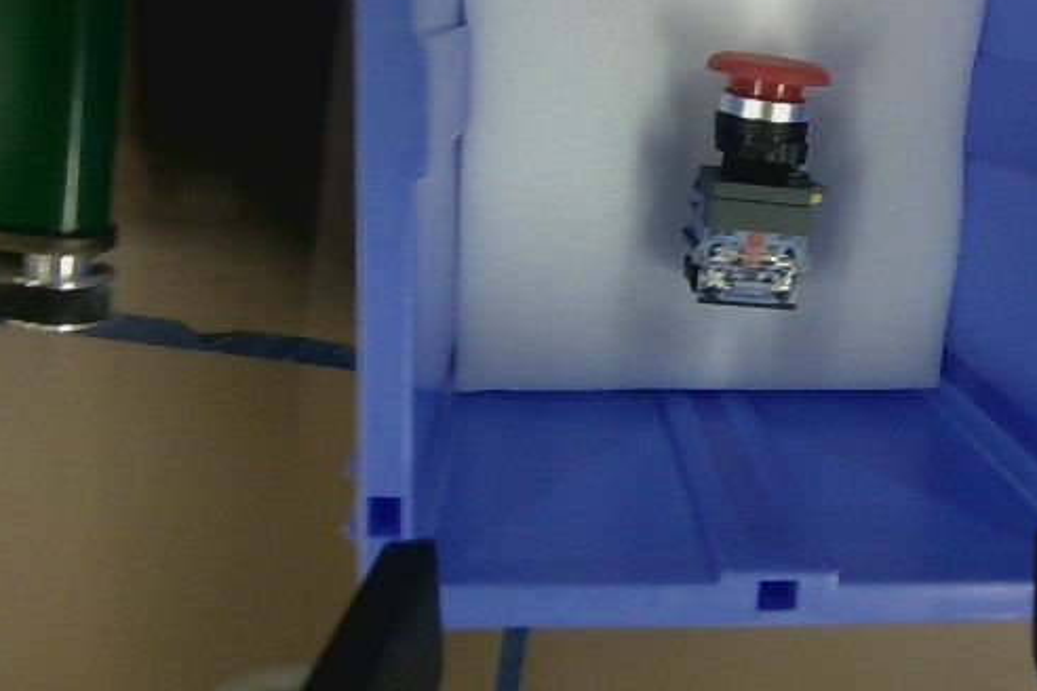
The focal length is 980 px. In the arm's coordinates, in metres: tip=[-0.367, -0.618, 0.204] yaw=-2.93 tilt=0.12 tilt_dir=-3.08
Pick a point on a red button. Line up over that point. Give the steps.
Red button: pixel (759, 184)
Where the gripper would land: (632, 306)
Error right in the image ≈ 0.036 m
Error up in the image ≈ 0.045 m
Image right, in the arm's axes = (cos(yaw), sin(yaw)) = (cos(-2.93), sin(-2.93)) = (-0.978, -0.210)
Image up, in the arm's axes = (-sin(yaw), cos(yaw)) = (0.210, -0.978)
Move = error right · image right + error up · image up = 0.036 · (-0.978, -0.210) + 0.045 · (0.210, -0.978) = (-0.026, -0.052) m
Target = tip + move = (-0.367, -0.618) + (-0.026, -0.052) = (-0.393, -0.670) m
Length of the move = √((-0.026)² + (-0.052)²) = 0.058 m
Lined up before moving (within 0.02 m)? 0.058 ≥ 0.02, so no
